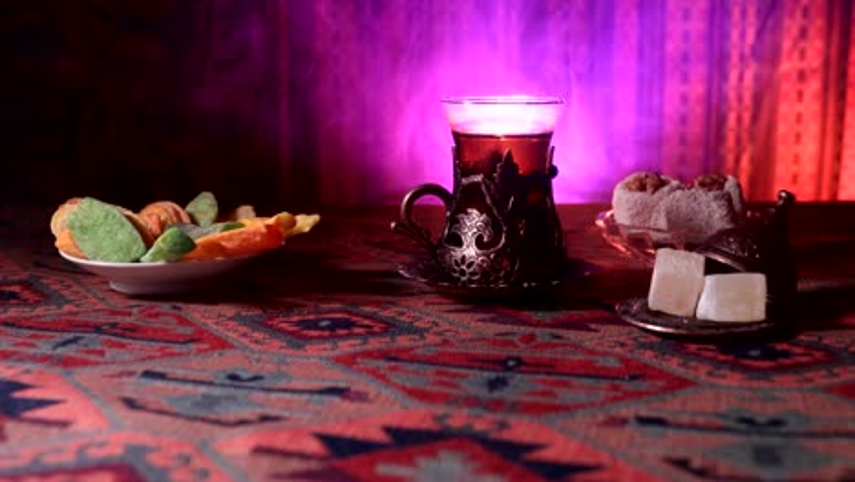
- How much distance separates the camera from the green pastry located at (105, 232)? No need to be exact. Reply in plain English.
- From the viewpoint of this photo, the green pastry located at (105, 232) is 847 millimeters away.
- Tell me the distance between the green pastry located at (105, 232) and the white plate located at (161, 274). No need to be exact. Reply in plain English.
- The distance of the green pastry located at (105, 232) from the white plate located at (161, 274) is about 39 millimeters.
- What is the distance between the camera and the white plate located at (161, 274)? No need to be exact. Reply in plain English.
- In this image, the depth of the white plate located at (161, 274) is roughly 845 millimeters.
- distance from camera to the white sugar cube located at (733, 298)? No need to be exact. Reply in plain English.
- The white sugar cube located at (733, 298) sits 752 millimeters from the camera.
- Tell me the distance from the viewpoint to the tea saucer located at (492, 291). No need to be exact. Reply in plain English.
- The camera's distance to the tea saucer located at (492, 291) comes out to 824 millimeters.
- What's the depth to point (481, 221)? No need to be exact. Reply in plain English.
- In this image, the depth of point (481, 221) is roughly 832 millimeters.
